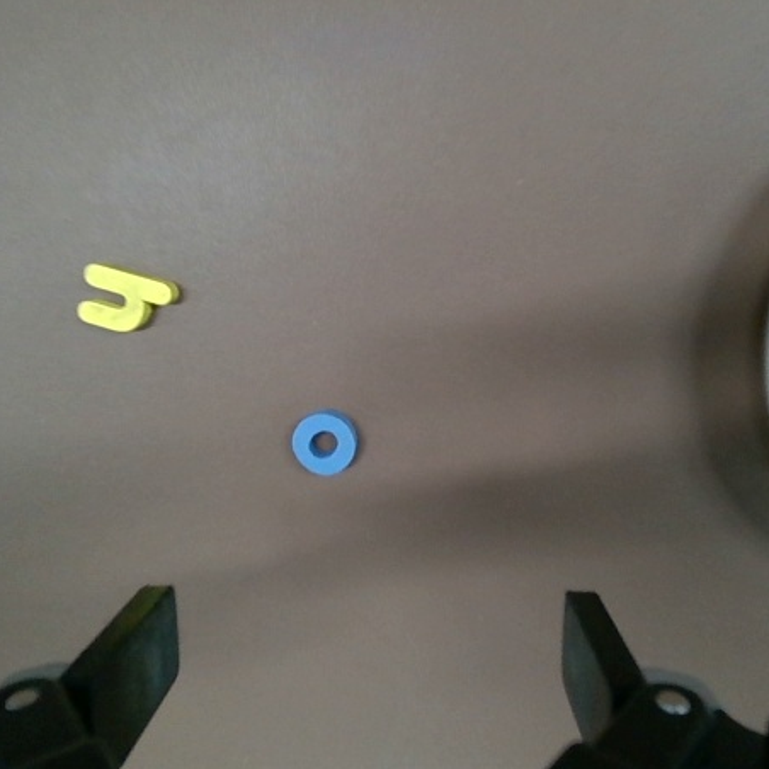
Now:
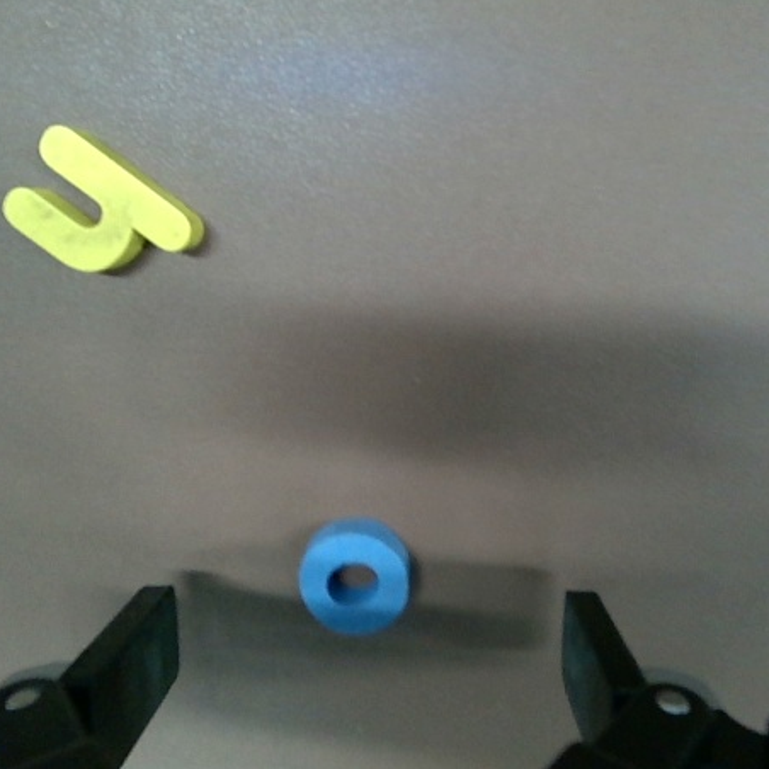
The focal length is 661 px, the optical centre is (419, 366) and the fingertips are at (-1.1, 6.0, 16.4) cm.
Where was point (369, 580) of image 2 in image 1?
[333, 442]
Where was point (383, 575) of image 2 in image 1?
[335, 434]
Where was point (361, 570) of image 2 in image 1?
[326, 438]
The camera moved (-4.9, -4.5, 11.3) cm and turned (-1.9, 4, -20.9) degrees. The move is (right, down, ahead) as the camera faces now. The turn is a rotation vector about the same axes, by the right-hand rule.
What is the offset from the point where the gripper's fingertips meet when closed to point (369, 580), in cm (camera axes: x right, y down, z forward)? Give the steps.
Same point in image 1: (333, 442)
Lens distortion: small
With the camera's turn undone = (333, 442) rotated by (1.9, -4, 20.9) degrees = (269, 377)
Disparity in y = 377 − 580 = -203 px
Pixels from centre = 377 − 366 = 11 px
Depth = (focal length × move down − pixels from centre × move ahead) ÷ disparity = (661 × (-4.5) − 11 × 11.3) ÷ (-203) = (-2974.5 − 124.3) ÷ (-203) = -3098.8 ÷ (-203) = 15.3 cm
Right of the camera = (x − centre x) × depth ÷ focal length = (369 − 419) × 15.3 ÷ 661 = -1.2 cm
Down from the camera = (y − centre y) × depth ÷ focal length = (580 − 366) × 15.3 ÷ 661 = 5.0 cm
Offset = (right, down, depth) − fingertips = (-1.2, 5.0, 15.3) − (-1.1, 6.0, 16.4) = (-0.1, -1.0, -1.1) cm
Would the fingertips close on that exact spot? maybe
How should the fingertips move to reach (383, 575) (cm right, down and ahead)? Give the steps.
Same point in image 1: (335, 434)
Lens distortion: small
With the camera's turn undone = (335, 434) rotated by (1.9, -4, 20.9) degrees = (274, 370)
Disparity in y = 370 − 575 = -205 px
Pixels from centre = 370 − 366 = 4 px
Depth = (focal length × move down − pixels from centre × move ahead) ÷ disparity = (661 × (-4.5) − 4 × 11.3) ÷ (-205) = (-2974.5 − 45.2) ÷ (-205) = -3019.7 ÷ (-205) = 14.7 cm
Right of the camera = (x − centre x) × depth ÷ focal length = (383 − 419) × 14.7 ÷ 661 = -0.8 cm
Down from the camera = (y − centre y) × depth ÷ focal length = (575 − 366) × 14.7 ÷ 661 = 4.6 cm
Offset = (right, down, depth) − fingertips = (-0.8, 4.6, 14.7) − (-1.1, 6.0, 16.4) = (0.3, -1.4, -1.7) cm
Would the fingertips close on that exact spot? maybe
